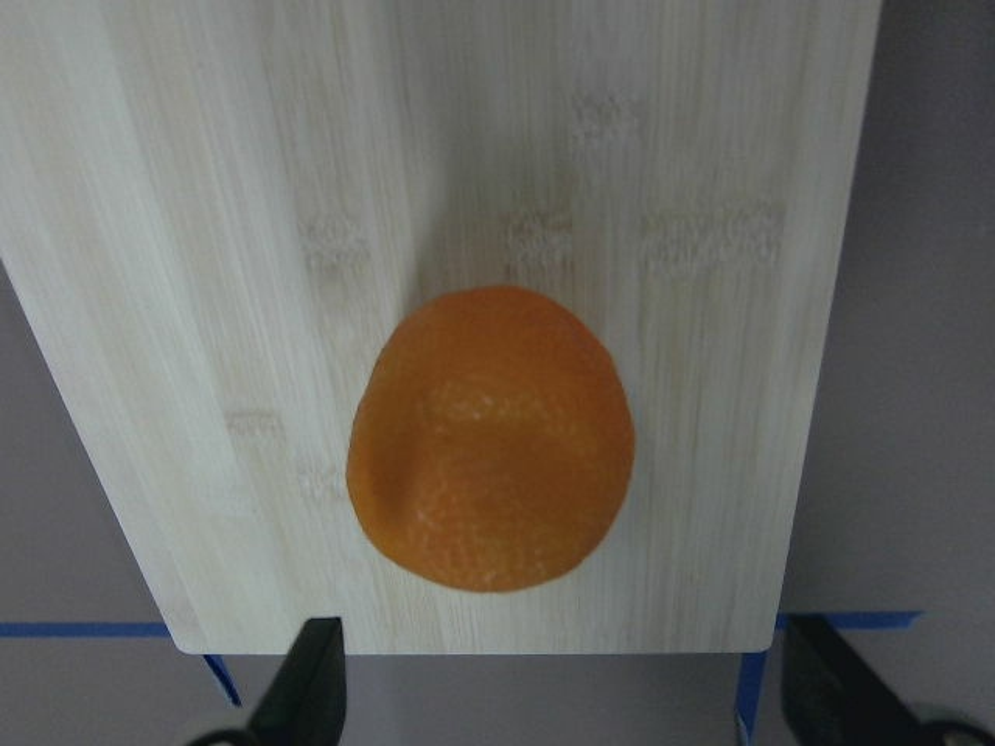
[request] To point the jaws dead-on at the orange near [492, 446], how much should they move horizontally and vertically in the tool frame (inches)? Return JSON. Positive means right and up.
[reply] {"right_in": -0.6, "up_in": 1.7}
